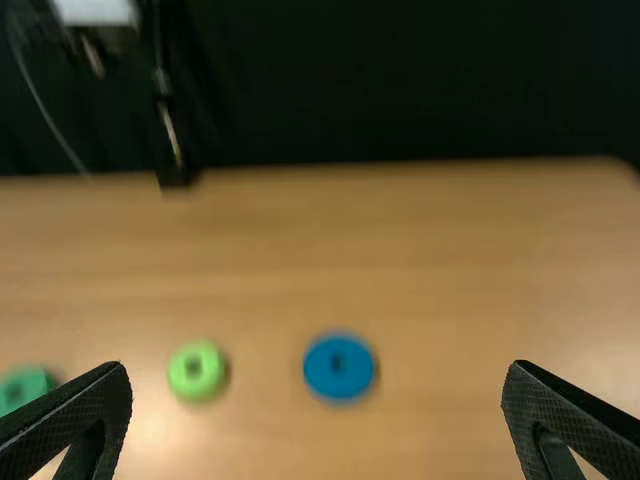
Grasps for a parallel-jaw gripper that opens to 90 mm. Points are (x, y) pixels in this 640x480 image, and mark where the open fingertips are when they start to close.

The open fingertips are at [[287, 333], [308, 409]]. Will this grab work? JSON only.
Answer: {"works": false, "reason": "slips"}

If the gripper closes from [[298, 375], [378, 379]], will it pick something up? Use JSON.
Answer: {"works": true}

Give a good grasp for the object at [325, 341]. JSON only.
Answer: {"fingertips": [[294, 370], [383, 372]]}

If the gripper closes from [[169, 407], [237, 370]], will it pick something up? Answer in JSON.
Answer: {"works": true}

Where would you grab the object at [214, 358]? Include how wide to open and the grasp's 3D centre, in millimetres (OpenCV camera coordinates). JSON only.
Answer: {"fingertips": [[163, 397], [234, 358]], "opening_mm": 74, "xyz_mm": [-111, 133, 378]}

